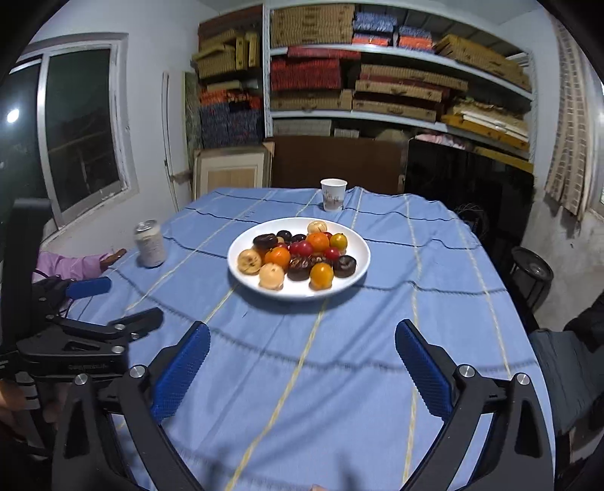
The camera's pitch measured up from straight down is 59°.
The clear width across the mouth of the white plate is 245 mm.
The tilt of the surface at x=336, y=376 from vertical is 90°.
